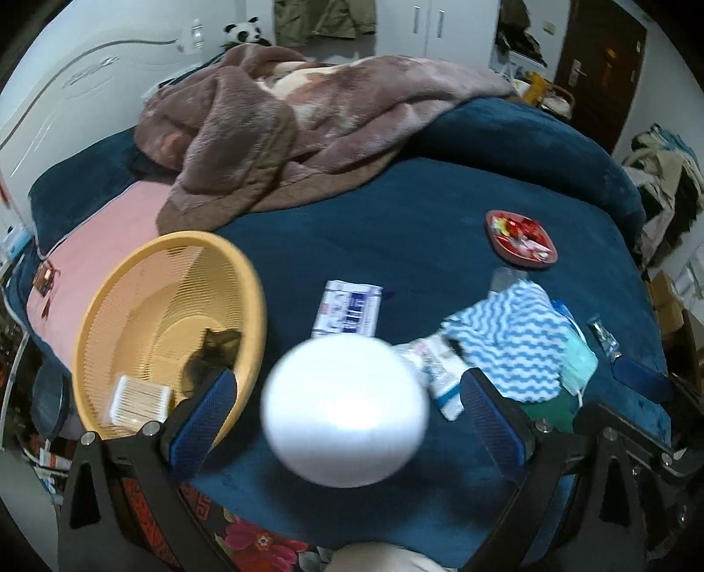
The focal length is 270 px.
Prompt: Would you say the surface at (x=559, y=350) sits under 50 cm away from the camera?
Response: yes

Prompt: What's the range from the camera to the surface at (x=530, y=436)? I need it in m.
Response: 0.061

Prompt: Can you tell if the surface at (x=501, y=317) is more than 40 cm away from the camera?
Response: no

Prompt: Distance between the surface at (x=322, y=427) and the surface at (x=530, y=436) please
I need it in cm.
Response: 11.3

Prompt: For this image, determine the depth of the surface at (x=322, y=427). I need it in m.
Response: 0.141

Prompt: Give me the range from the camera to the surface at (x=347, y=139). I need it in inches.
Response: 19.6

